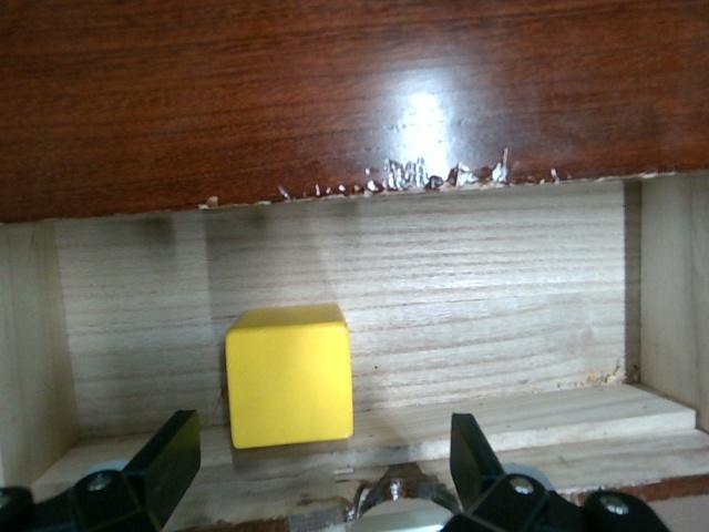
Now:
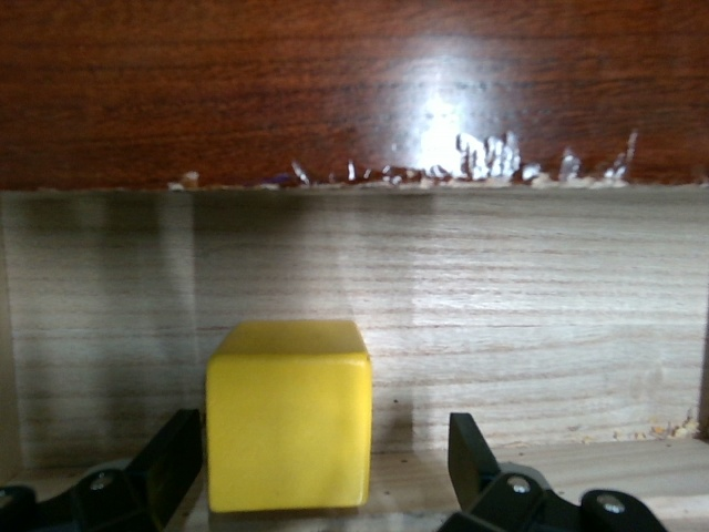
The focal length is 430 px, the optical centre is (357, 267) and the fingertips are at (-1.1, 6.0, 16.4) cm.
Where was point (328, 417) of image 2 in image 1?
[317, 372]
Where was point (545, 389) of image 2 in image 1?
[497, 350]
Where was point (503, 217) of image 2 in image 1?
[451, 213]
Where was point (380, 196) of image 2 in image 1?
[347, 204]
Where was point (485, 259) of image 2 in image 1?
[440, 248]
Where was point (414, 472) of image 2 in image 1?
[393, 421]
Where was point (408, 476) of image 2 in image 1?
[388, 424]
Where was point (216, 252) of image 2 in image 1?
[224, 256]
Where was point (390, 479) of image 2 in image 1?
[374, 427]
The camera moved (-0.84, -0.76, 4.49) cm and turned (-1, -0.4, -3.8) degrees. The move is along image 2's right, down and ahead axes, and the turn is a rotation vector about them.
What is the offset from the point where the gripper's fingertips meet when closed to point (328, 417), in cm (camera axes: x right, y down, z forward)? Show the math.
Match in image 1: (317, 372)
Lens distortion: small
Without the rotation = (317, 372) rotated by (1, 0.4, 3.8) degrees = (314, 361)
Disparity in y = 361 − 417 = -56 px
Pixels from centre = 361 − 267 = 94 px
Depth = (focal length × move down − pixels from centre × move ahead) / disparity = (430 × (-0.76) − 94 × 4.49) / (-56) = (-326.8 − 422.06) / (-56) = -748.86 / (-56) = 13.4 cm
Right of the camera = (x − centre x) × depth / focal length = (328 − 357) × 13.4 / 430 = -0.9 cm
Down from the camera = (y − centre y) × depth / focal length = (417 − 267) × 13.4 / 430 = 4.7 cm
From the fingertips = (right, down, depth) − fingertips = (-0.9, 4.7, 13.4) − (-1.1, 6.0, 16.4) = (0.2, -1.3, -3.0) cm
Would closing now pinch that exact spot? maybe
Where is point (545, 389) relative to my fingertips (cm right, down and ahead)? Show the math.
Match in image 1: (497, 350)
Lens distortion: small
Without the rotation = (497, 350) rotated by (1, 0.4, 3.8) degrees = (494, 352)
Disparity in x = 494 − 545 = -51 px
Pixels from centre = 494 − 357 = 137 px
Depth = (focal length × move right − pixels from centre × move ahead) / disparity = (430 × (-0.84) − 137 × 4.49) / (-51) = (-361.2 − 615.13) / (-51) = -976.33 / (-51) = 19.1 cm
Right of the camera = (x − centre x) × depth / focal length = (545 − 357) × 19.1 / 430 = 8.4 cm
Down from the camera = (y − centre y) × depth / focal length = (389 − 267) × 19.1 / 430 = 5.4 cm
From the fingertips = (right, down, depth) − fingertips = (8.4, 5.4, 19.1) − (-1.1, 6.0, 16.4) = (9.5, -0.6, 2.7) cm
Would closing now pinch that exact spot? no
